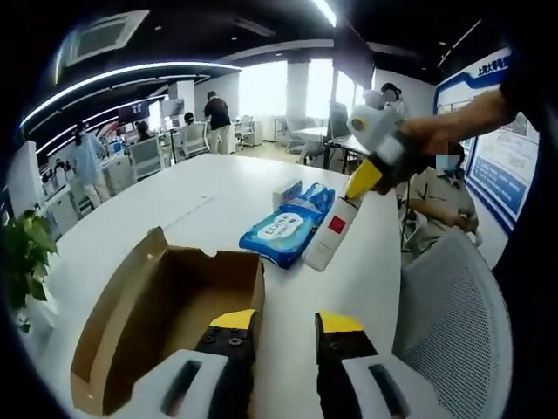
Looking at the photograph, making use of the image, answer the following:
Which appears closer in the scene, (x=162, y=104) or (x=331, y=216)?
(x=331, y=216)

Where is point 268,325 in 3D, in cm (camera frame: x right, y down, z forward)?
(-2.7, 14.7, 24.7)

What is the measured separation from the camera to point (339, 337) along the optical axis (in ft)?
0.242

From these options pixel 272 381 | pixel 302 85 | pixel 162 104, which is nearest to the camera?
pixel 272 381

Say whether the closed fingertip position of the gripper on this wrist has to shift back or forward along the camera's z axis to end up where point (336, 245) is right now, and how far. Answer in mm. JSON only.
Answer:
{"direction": "forward", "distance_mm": 63}

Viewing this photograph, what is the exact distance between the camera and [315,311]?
0.269 metres

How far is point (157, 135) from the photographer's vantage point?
173.8cm

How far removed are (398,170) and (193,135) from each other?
3069 mm

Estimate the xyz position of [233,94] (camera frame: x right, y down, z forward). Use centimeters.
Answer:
(-147.3, -359.9, 388.9)

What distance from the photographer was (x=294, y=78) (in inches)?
126.56

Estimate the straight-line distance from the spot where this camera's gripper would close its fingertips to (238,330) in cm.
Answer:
5.3

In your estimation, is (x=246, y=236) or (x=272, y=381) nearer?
(x=272, y=381)

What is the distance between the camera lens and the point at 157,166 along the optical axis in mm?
1930

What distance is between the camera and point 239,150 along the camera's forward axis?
379.5 centimetres

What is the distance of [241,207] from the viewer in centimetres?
51.5

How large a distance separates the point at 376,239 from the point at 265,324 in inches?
12.70

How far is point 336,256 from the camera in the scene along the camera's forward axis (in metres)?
0.369

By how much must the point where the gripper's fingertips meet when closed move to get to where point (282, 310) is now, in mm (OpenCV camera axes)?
(-4, 80, 145)

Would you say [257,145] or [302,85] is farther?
[257,145]

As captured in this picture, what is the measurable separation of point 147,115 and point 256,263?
325.8cm

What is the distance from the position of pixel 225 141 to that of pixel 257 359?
11.684 ft

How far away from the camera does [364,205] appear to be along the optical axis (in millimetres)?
550

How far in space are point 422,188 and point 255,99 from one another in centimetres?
459.8

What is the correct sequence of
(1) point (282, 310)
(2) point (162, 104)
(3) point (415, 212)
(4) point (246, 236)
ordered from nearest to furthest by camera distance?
1. (1) point (282, 310)
2. (4) point (246, 236)
3. (3) point (415, 212)
4. (2) point (162, 104)

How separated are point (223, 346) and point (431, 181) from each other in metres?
1.141

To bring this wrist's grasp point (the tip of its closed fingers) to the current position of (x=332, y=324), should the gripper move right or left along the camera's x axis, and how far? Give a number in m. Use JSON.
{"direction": "right", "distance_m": 0.027}

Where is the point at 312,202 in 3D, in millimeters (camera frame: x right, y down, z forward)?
(63, -62, 453)
